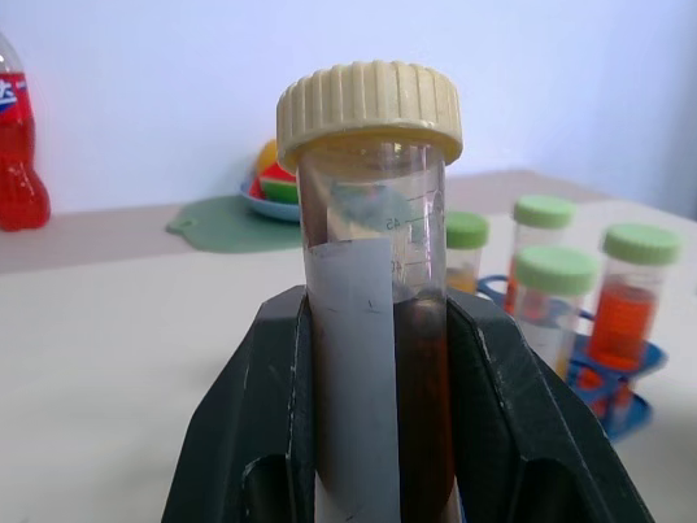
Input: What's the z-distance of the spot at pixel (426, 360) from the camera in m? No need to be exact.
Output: 0.08
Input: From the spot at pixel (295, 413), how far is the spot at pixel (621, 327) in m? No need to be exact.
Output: 0.26
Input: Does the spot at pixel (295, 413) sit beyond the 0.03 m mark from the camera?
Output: Yes
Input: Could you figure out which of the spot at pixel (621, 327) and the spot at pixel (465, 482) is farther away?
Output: spot at pixel (621, 327)
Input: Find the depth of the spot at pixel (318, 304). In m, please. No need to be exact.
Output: 0.09
